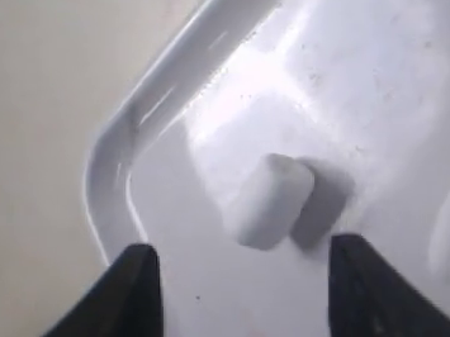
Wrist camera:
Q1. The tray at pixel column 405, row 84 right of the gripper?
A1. Yes.

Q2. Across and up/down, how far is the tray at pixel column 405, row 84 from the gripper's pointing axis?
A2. 4.6cm right / 2.1cm up.

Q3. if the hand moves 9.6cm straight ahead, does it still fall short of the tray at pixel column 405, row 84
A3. No.

